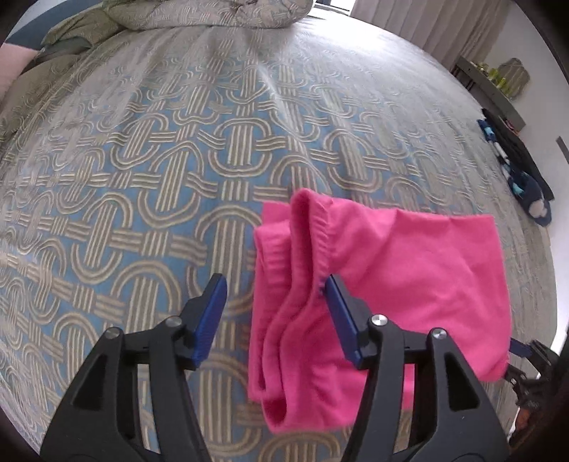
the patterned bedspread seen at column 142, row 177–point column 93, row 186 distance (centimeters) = 6.4
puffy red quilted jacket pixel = Puffy red quilted jacket not visible.
